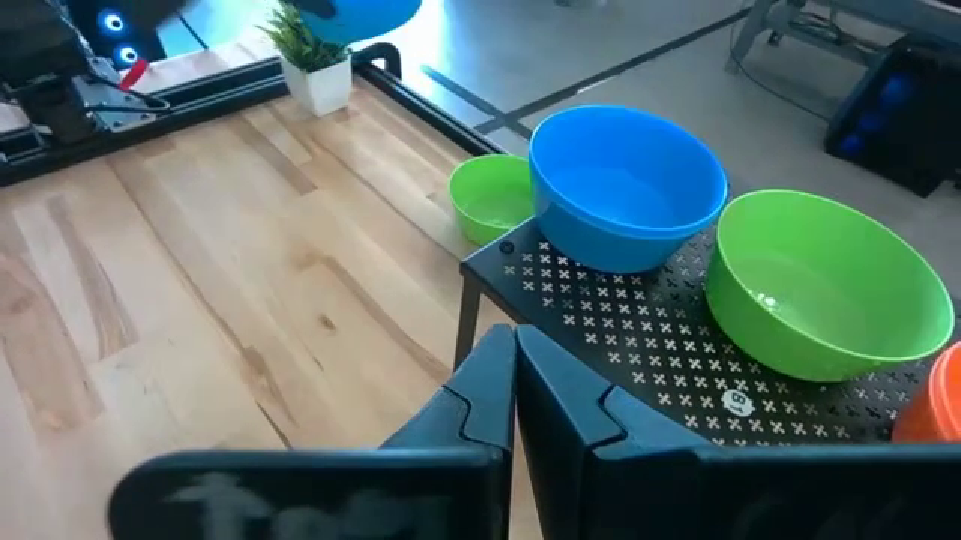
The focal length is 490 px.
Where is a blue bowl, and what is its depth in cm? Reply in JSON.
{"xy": [628, 179], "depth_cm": 34.5}
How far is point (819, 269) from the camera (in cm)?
30.7
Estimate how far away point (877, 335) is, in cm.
27.3
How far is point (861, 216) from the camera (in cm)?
28.6
